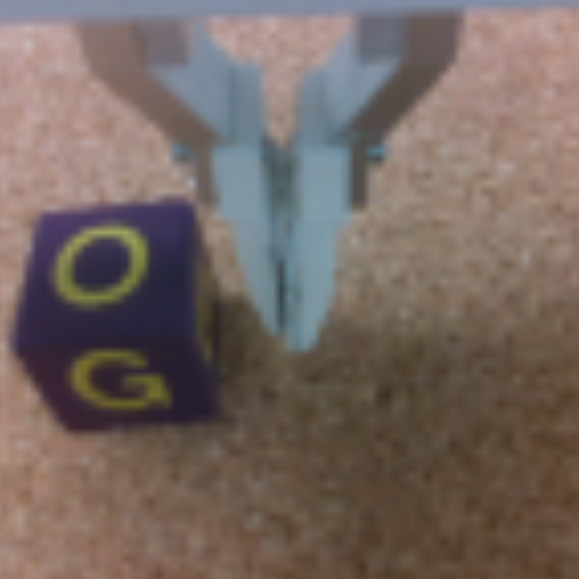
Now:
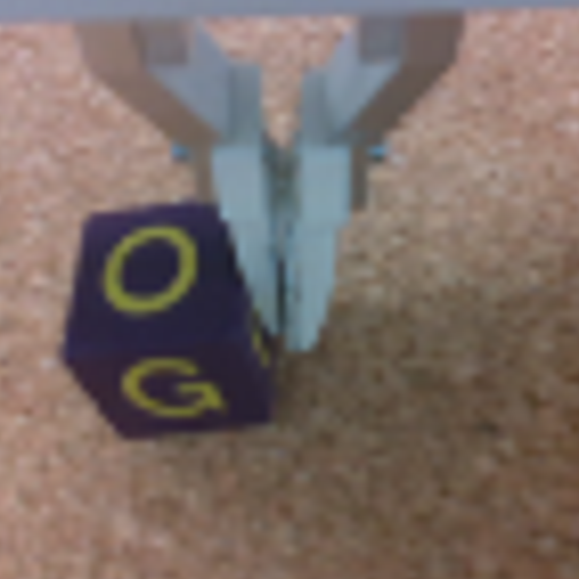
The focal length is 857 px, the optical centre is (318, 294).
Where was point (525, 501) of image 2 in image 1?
[243, 478]
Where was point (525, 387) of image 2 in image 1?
[262, 378]
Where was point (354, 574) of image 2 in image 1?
[77, 545]
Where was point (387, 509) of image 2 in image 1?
[118, 486]
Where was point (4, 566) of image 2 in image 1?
out of view
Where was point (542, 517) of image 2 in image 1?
[254, 492]
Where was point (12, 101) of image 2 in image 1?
out of view
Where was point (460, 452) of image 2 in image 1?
[194, 435]
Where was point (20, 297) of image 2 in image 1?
out of view
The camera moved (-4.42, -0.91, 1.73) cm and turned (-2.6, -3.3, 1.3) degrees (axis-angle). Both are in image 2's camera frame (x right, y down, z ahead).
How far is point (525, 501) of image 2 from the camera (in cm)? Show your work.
Same point in image 1: (243, 478)
Lens distortion: small
Corrected for the turn = (243, 478) rotated by (2.6, 3.3, -1.3) degrees = (297, 438)
Shift in x = 297 − 525 = -228 px
Pixels from centre = 297 − 318 = -21 px
Depth = (focal length × move right − pixels from centre × move ahead) / shift = (857 × (-4.42) − (-21) × 1.73) / (-228) = (-3787.94 − (-36.33)) / (-228) = -3751.61 / (-228) = 16.5 cm
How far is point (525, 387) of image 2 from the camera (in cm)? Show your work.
Same point in image 1: (262, 378)
Lens distortion: small
Corrected for the turn = (262, 378) rotated by (2.6, 3.3, -1.3) degrees = (313, 339)
Shift in x = 313 − 525 = -212 px
Pixels from centre = 313 − 318 = -5 px
Depth = (focal length × move right − pixels from centre × move ahead) / shift = (857 × (-4.42) − (-5) × 1.73) / (-212) = (-3787.94 − (-8.65)) / (-212) = -3779.29 / (-212) = 17.8 cm
